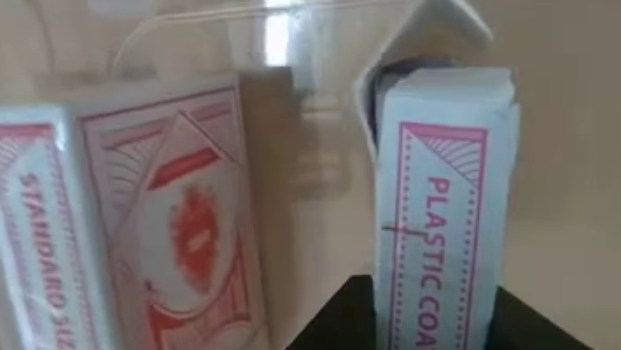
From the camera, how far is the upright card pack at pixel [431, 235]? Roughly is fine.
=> Approximately 3 in.
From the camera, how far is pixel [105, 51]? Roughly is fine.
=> Approximately 6 in.
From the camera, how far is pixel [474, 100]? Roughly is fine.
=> Approximately 3 in.
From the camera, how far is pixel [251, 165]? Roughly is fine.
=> Approximately 6 in.
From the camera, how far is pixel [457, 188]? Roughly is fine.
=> Approximately 3 in.
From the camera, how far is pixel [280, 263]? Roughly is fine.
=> Approximately 7 in.
